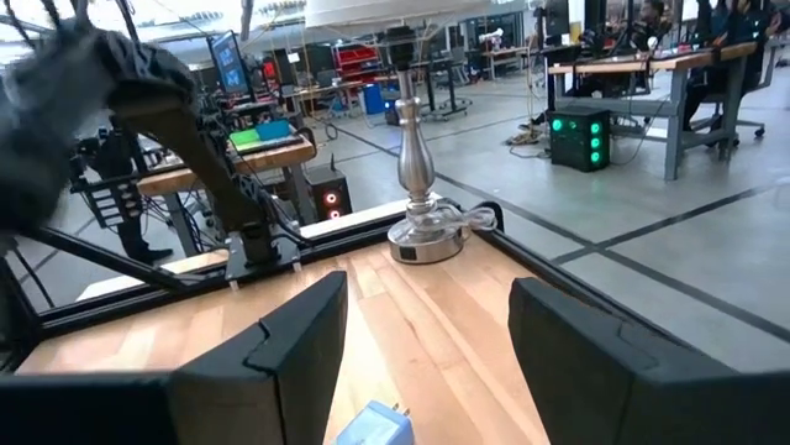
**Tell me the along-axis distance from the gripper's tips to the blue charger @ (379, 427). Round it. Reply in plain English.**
The approach-axis offset between the TCP and the blue charger @ (379, 427) is 16 centimeters.

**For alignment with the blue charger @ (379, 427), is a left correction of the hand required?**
Yes

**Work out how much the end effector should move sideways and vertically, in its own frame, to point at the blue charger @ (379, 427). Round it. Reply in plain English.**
Aligning the claw with the blue charger @ (379, 427) in the end effector's frame takes 2 centimeters to the left and 22 centimeters down.

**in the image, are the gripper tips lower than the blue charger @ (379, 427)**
No.

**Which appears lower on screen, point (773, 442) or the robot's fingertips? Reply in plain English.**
Point (773, 442) is lower in the picture.

